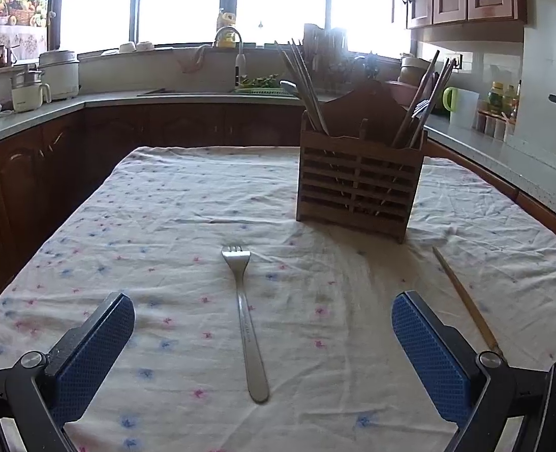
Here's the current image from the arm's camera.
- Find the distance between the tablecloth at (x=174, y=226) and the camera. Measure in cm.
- 36.3 centimeters
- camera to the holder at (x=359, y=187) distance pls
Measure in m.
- 0.361 meters
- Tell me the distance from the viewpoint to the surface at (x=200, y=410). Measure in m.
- 0.168 meters
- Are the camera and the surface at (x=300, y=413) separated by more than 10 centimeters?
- yes
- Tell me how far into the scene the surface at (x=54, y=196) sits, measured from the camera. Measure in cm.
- 108.3 centimeters
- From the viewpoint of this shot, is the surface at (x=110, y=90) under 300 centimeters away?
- yes
